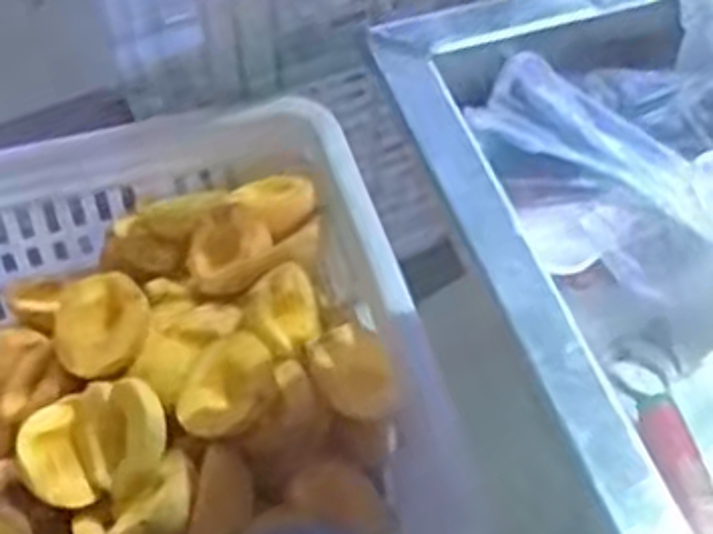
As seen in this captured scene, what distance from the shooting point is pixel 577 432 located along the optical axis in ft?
1.514

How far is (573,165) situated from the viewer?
0.543 meters

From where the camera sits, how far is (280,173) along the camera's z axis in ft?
2.694

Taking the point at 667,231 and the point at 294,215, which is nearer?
the point at 667,231

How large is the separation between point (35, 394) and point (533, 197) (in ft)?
1.145

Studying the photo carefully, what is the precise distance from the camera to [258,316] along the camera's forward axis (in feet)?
2.406

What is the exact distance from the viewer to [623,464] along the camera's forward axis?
45.3 cm

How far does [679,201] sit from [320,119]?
327mm

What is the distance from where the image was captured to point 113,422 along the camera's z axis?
708mm

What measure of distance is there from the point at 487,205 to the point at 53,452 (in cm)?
32.6

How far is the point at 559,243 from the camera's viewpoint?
0.559 metres

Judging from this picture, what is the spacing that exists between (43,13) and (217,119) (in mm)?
564

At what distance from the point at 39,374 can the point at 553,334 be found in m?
0.392

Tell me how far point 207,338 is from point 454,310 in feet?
1.167

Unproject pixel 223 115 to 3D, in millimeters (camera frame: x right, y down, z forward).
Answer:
(-86, -98, 815)

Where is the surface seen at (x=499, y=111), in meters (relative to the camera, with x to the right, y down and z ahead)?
(0.067, -0.073, 0.589)

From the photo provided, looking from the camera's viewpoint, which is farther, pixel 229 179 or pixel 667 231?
pixel 229 179

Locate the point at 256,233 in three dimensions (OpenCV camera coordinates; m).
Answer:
(-0.061, -0.020, 0.762)

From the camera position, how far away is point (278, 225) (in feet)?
2.613

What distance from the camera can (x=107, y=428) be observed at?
2.327 ft
